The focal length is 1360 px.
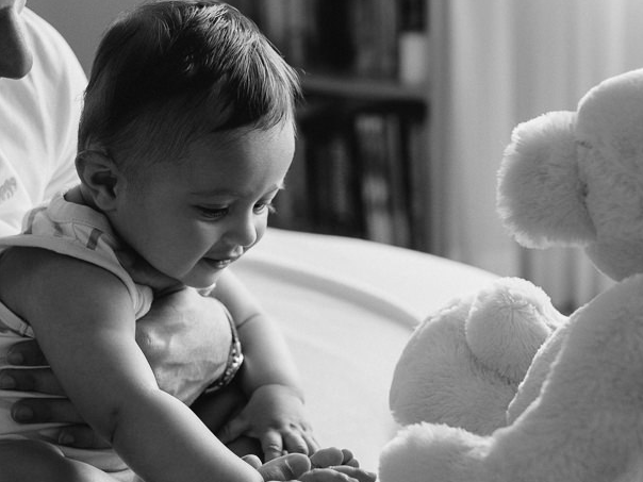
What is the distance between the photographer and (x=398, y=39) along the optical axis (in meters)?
3.29

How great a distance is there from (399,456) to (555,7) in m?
2.36

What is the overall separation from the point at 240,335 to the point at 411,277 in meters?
0.62

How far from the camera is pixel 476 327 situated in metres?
1.07

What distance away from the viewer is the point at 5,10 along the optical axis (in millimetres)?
1046

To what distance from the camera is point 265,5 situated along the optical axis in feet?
11.3

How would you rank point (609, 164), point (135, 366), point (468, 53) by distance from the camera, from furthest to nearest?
point (468, 53)
point (135, 366)
point (609, 164)

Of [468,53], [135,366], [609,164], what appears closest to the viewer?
[609,164]

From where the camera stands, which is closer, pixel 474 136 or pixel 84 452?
pixel 84 452

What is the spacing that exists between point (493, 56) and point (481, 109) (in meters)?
0.13

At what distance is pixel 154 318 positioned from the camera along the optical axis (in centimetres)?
121

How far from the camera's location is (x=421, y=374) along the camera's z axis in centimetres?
109

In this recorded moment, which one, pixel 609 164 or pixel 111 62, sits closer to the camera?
pixel 609 164

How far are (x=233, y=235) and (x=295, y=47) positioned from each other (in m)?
2.33

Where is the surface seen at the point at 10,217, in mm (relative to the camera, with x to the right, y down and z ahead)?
(-317, -24, 1365)

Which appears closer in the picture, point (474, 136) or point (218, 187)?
point (218, 187)

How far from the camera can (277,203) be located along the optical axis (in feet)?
11.8

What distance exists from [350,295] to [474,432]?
0.85 metres

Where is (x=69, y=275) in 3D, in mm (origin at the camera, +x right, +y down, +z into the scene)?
(-208, 28, 1116)

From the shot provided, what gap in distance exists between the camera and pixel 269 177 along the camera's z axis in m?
1.15

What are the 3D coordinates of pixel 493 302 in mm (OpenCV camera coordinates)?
(132, 47, 1070)

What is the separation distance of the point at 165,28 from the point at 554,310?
394 mm

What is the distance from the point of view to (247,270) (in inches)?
79.7
